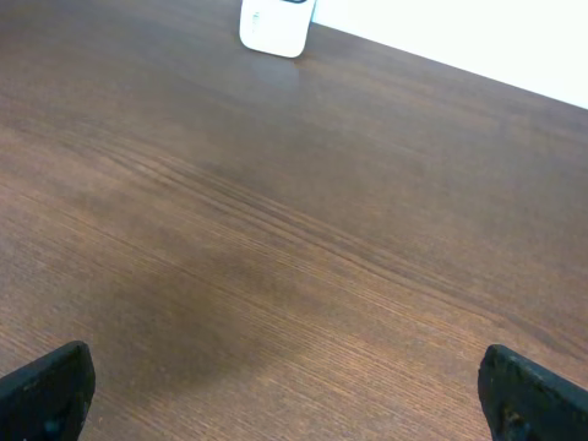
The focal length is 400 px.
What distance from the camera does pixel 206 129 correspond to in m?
0.430

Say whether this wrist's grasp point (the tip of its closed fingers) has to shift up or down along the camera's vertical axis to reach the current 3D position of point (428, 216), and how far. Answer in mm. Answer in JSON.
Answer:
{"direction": "up", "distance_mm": 39}

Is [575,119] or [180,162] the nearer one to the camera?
[180,162]

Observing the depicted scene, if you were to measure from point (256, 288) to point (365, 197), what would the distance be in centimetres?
15.0

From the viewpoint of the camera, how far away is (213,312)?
0.964 feet

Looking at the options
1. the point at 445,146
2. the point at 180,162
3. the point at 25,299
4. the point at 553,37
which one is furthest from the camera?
the point at 553,37

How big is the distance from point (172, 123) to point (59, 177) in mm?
127

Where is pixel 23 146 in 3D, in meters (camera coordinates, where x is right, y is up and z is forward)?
(-0.261, 0.072, 0.375)

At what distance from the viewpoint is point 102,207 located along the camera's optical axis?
34.2cm

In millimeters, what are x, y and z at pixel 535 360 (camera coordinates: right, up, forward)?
(186, -108, 307)

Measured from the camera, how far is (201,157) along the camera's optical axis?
1.311 ft

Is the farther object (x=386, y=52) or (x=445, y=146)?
(x=386, y=52)

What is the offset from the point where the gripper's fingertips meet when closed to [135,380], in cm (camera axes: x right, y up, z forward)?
(-10.1, -7.0, 16.1)

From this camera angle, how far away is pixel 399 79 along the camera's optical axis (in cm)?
55.7

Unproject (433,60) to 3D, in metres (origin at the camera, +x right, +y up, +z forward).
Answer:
(0.212, 0.244, 0.608)

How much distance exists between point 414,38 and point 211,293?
1.682ft

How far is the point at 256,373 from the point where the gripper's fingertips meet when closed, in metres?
0.190

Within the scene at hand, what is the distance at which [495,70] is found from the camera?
593 mm

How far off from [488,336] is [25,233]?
0.378 metres

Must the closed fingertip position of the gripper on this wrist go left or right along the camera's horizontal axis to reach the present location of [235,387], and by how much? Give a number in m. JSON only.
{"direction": "left", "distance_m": 0.036}

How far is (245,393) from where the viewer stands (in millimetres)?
261

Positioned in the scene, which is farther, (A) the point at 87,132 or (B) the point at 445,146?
(B) the point at 445,146

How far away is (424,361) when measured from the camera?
0.961 feet

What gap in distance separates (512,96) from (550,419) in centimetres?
60.7

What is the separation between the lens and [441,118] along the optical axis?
20.05 inches

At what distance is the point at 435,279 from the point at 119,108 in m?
0.370

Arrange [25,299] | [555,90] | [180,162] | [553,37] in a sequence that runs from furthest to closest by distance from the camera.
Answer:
[555,90], [553,37], [180,162], [25,299]
